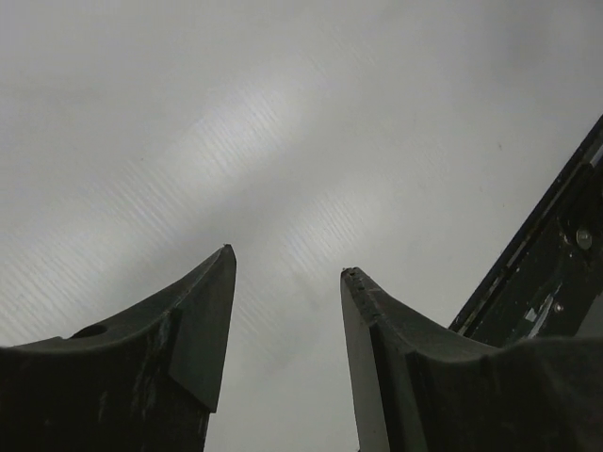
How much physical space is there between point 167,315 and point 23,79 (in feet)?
0.79

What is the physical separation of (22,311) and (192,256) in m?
0.11

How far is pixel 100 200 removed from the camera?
246 mm

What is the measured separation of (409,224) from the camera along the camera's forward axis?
0.35 m

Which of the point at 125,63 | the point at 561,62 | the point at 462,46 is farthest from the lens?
the point at 561,62

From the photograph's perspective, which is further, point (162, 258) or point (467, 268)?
point (467, 268)

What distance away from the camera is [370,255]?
33.1 centimetres

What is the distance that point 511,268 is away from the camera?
1.330ft

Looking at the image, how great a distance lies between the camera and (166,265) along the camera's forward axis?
10.24 inches

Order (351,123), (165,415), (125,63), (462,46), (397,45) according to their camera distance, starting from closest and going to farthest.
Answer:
(165,415), (125,63), (351,123), (397,45), (462,46)

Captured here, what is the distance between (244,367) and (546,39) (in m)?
0.53

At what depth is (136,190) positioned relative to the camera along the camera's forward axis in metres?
0.26

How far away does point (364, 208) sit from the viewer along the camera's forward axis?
332 mm

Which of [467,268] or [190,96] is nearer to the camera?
[190,96]

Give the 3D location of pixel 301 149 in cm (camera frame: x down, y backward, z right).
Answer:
(-6.8, -31.1, -0.2)

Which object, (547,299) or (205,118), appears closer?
(205,118)

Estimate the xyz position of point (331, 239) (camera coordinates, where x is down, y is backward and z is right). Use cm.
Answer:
(0.8, -31.6, 2.3)

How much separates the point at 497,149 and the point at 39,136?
0.43 m

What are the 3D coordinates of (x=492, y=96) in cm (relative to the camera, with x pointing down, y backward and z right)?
(-15.2, -41.4, 21.3)

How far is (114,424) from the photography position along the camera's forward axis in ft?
0.20

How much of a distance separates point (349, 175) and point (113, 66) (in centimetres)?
19.9

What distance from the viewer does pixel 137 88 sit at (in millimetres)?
261
